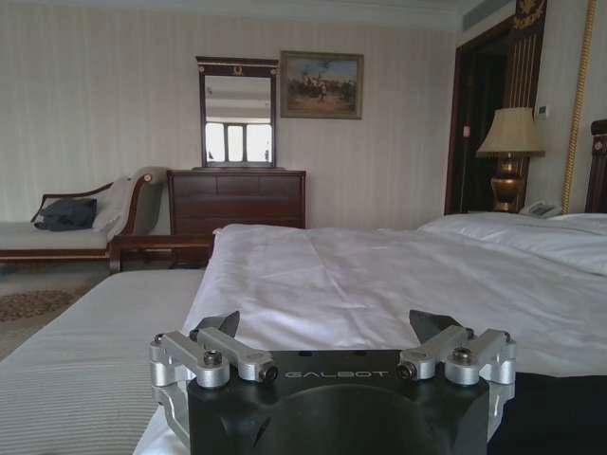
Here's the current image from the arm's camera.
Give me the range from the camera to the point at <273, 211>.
The point at <273, 211> sits about 3207 millimetres away.

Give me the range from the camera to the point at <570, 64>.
The point at <570, 64> sits about 2359 millimetres away.

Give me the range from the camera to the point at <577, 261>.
The point at <577, 261> sits about 1126 millimetres away.

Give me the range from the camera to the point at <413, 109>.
The point at <413, 109> sits about 3723 millimetres away.

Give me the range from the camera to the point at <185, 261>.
The point at <185, 261> sits about 3136 millimetres away.

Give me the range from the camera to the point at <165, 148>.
The point at <165, 148> sits about 3441 millimetres away.

